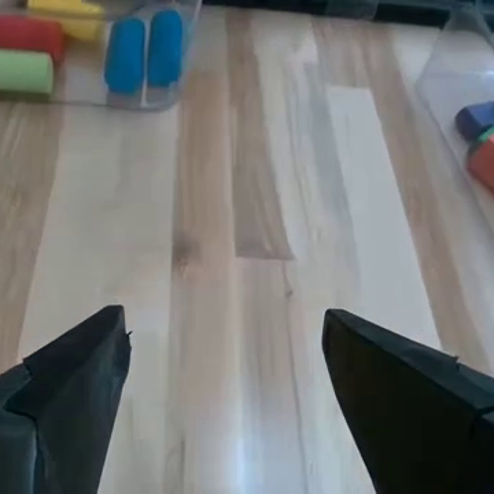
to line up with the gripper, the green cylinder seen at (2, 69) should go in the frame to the right.
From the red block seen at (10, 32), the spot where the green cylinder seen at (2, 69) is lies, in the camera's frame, 0.0 in to the left, 1.4 in down and 0.5 in back.
